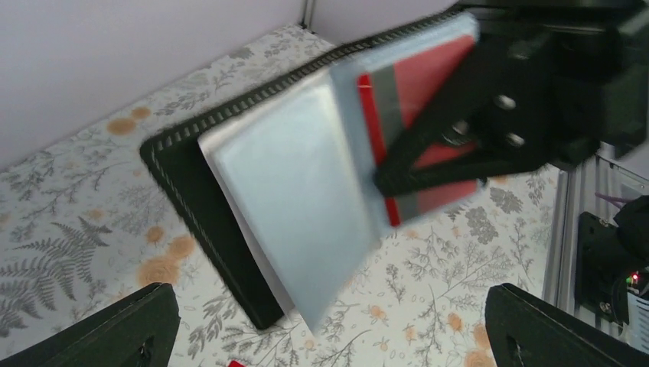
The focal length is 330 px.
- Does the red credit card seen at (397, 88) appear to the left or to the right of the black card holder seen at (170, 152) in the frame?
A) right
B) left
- A) right
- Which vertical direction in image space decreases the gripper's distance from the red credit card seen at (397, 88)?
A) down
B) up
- B) up
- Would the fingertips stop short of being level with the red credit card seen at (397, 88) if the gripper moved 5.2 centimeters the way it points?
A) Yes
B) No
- A) Yes
